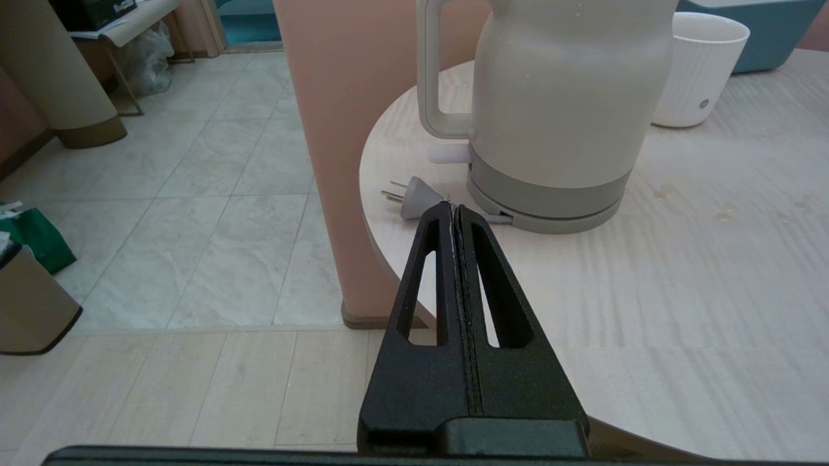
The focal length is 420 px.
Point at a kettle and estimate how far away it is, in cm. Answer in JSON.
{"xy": [574, 55], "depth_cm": 24.9}
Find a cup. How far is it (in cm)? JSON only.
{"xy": [697, 75], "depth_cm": 41.1}
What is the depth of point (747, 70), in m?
0.54
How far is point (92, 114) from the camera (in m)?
1.74
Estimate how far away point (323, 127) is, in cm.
72.3
